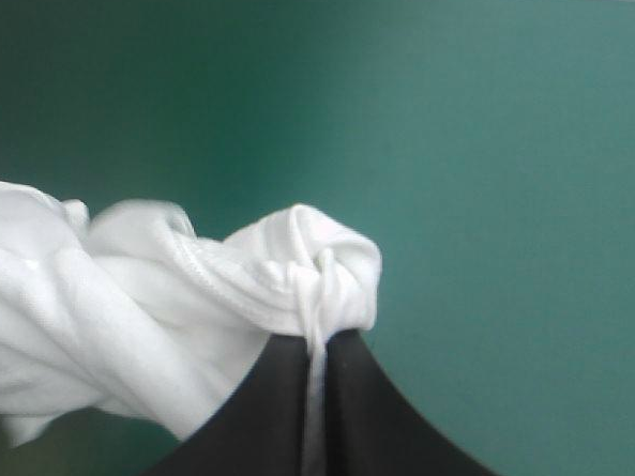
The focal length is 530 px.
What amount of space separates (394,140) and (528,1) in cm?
21.5

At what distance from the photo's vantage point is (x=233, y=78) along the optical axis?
55.2 centimetres

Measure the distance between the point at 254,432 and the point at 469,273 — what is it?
41.3 cm

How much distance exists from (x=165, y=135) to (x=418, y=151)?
0.841ft

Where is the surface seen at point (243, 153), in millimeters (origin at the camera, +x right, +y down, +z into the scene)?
(-74, -85, 525)

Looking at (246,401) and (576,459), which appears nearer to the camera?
(246,401)

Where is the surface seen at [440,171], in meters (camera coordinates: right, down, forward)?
(0.116, -0.063, 0.500)

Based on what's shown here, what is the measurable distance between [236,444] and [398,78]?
1.673ft

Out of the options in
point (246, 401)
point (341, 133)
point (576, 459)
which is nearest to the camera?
point (246, 401)

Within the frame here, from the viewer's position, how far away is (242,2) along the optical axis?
58.2 cm

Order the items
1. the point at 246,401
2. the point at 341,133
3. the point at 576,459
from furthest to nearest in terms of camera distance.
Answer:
the point at 341,133, the point at 576,459, the point at 246,401

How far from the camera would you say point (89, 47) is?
57.5 centimetres

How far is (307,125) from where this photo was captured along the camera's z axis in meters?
0.53

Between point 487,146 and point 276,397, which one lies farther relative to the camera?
point 487,146

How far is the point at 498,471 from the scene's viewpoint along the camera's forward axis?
0.41 meters

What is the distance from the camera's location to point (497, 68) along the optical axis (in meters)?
0.53

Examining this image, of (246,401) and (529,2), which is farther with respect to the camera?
(529,2)

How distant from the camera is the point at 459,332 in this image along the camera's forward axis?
44.6 cm

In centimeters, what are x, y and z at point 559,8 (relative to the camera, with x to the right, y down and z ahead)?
(25.0, -23.9, 54.7)

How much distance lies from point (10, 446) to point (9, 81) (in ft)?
1.23

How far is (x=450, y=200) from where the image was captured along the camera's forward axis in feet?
1.60

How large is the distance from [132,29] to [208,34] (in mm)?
87

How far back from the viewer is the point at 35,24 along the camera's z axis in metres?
0.59
